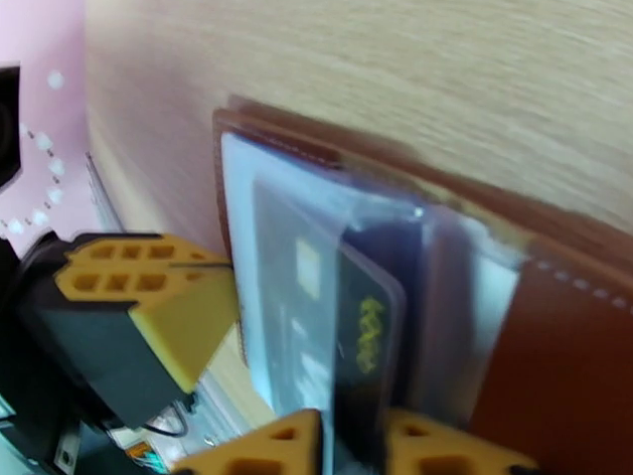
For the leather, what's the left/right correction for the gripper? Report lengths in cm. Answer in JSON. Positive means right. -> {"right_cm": 3.9}
